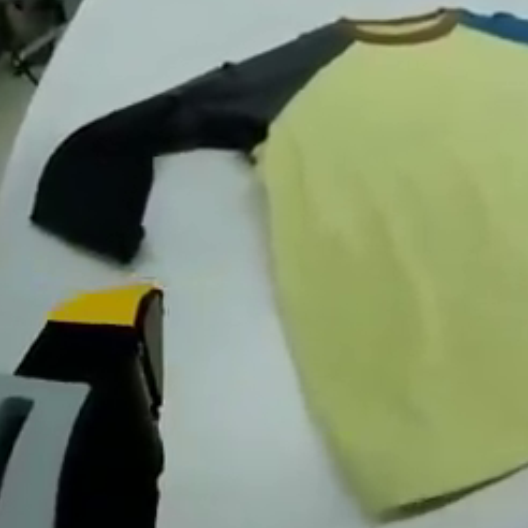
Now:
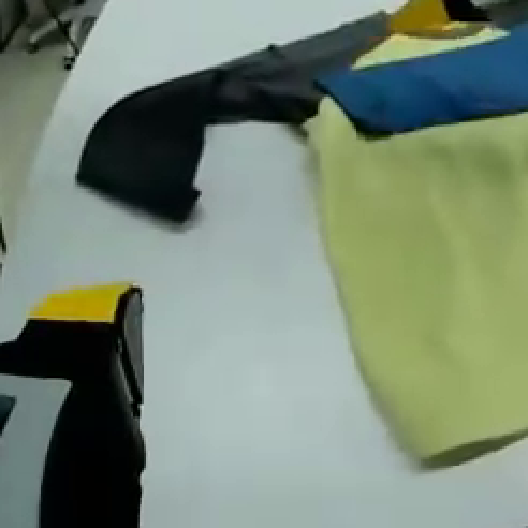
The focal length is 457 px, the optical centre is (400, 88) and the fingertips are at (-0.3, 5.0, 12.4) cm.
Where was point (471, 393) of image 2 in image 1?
[432, 440]
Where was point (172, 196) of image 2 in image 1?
[120, 235]
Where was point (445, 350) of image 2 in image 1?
[404, 393]
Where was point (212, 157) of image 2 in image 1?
[160, 191]
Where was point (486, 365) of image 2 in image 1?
[449, 408]
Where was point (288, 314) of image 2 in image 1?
[235, 358]
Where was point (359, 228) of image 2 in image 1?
[311, 261]
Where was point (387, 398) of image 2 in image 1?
[339, 447]
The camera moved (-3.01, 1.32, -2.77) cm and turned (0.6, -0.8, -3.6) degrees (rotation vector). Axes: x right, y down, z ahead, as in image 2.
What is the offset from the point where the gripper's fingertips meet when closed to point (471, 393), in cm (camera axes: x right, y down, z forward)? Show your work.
In image 1: (432, 440)
Lens distortion: too large to triangulate
Depth by eye ≈ 19.2 cm
Right of the camera ≈ 3.6 cm
Down from the camera ≈ 15.5 cm
From the fingertips = (right, down, depth) - fingertips = (3.6, 15.5, 19.2) - (-0.3, 5.0, 12.4) = (3.9, 10.5, 6.8) cm
Between the fingers? no
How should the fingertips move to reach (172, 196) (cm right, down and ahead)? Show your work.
In image 1: (120, 235)
Lens distortion: too large to triangulate
Depth by eye ≈ 27.1 cm
Right of the camera ≈ -15.2 cm
Down from the camera ≈ 7.2 cm
From the fingertips = (right, down, depth) - fingertips = (-15.2, 7.2, 27.1) - (-0.3, 5.0, 12.4) = (-14.9, 2.2, 14.7) cm
Between the fingers? no
